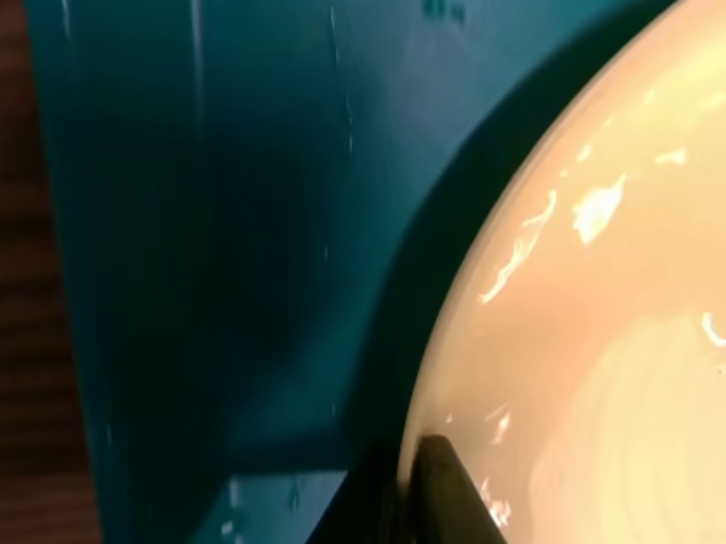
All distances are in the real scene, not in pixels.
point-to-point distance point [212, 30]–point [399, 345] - 5.8 cm
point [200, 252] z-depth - 9.3 cm
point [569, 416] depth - 10.0 cm
